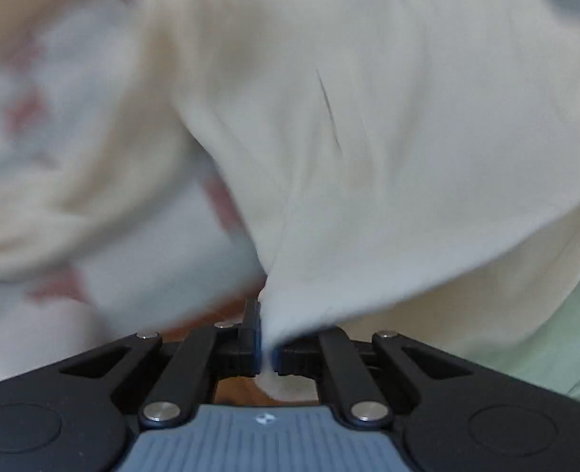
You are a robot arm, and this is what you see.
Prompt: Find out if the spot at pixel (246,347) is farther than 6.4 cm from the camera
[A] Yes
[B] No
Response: A

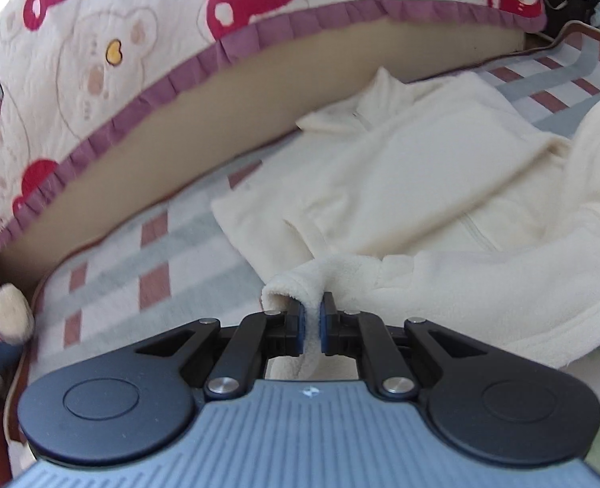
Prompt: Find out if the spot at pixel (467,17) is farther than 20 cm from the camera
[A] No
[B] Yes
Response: B

